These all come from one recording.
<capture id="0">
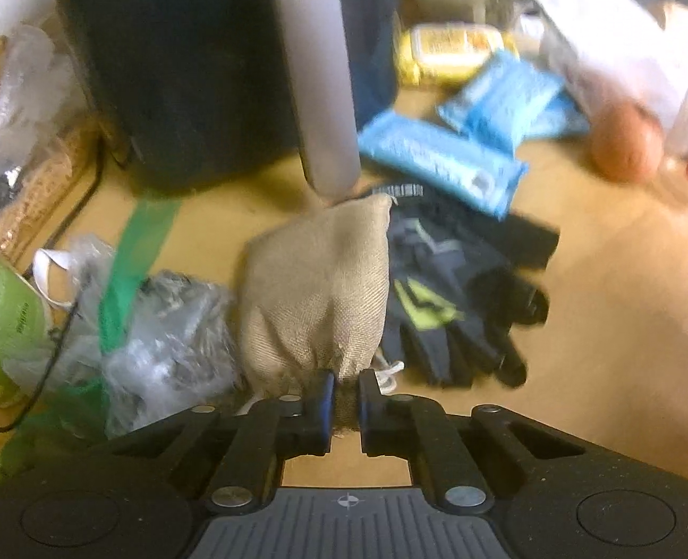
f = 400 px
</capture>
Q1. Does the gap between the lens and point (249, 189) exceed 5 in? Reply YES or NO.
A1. YES

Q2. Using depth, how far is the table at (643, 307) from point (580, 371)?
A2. The distance from the table at (643, 307) to point (580, 371) is 3 in.

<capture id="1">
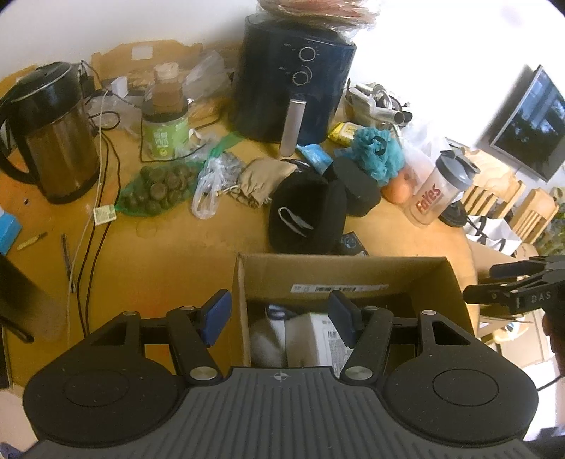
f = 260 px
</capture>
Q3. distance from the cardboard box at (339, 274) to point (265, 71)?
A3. The cardboard box at (339, 274) and point (265, 71) sit about 17 in from each other.

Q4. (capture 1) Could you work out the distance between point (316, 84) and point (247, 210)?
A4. The actual distance between point (316, 84) and point (247, 210) is close to 12 in.

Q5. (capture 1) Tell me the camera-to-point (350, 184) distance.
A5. The range from the camera to point (350, 184) is 19 in.

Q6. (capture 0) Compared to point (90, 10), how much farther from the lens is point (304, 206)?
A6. Subtracting the depth of point (90, 10) from that of point (304, 206) gives 5 in.

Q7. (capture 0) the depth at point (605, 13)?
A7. The z-distance from the camera to point (605, 13) is 12 in.

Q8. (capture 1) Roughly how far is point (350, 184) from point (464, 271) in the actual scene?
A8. Measured in 3D, the distance from point (350, 184) to point (464, 271) is 14 in.

